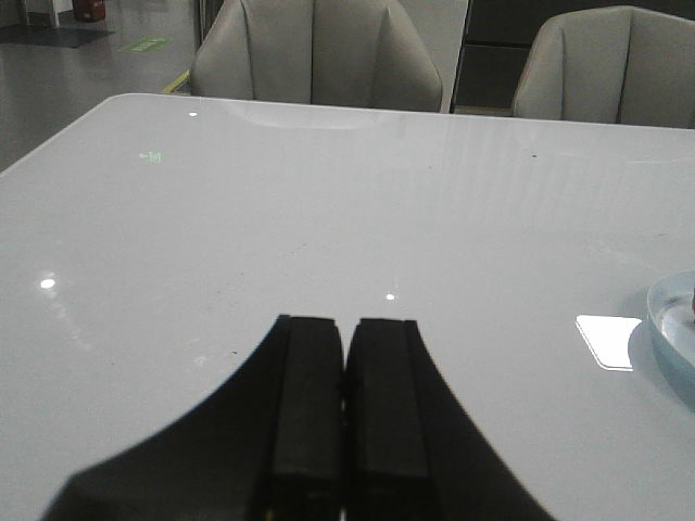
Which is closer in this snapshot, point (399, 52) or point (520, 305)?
point (520, 305)

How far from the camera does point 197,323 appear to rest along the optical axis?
37.6 cm

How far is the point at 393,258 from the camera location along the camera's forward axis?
469 mm

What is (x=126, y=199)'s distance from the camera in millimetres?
540

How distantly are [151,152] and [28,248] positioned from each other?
234 mm

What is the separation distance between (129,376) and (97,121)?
0.522 m

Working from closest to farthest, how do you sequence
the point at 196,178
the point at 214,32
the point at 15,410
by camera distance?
the point at 15,410 < the point at 196,178 < the point at 214,32

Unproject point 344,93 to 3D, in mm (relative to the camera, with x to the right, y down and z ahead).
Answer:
(-7, -295, 1102)

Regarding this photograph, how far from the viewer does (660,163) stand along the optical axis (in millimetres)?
732

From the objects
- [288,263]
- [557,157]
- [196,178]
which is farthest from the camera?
[557,157]

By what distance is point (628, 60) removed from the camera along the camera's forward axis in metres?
1.027

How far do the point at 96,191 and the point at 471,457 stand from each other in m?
0.556

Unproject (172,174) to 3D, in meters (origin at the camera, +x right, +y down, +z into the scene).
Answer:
(-0.198, -0.070, 0.601)

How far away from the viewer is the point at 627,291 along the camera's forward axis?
17.56 inches

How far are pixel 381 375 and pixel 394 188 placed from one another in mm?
522

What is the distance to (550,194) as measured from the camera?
0.614 meters

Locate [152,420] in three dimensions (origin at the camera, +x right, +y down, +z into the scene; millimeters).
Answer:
(-110, 103, 300)

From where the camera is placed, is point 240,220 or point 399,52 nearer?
point 240,220

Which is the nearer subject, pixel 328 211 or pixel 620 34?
pixel 328 211

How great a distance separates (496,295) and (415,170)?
0.264m

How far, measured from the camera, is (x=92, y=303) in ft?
1.279

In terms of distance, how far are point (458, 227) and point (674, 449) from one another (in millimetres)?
271

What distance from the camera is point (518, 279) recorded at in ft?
1.485
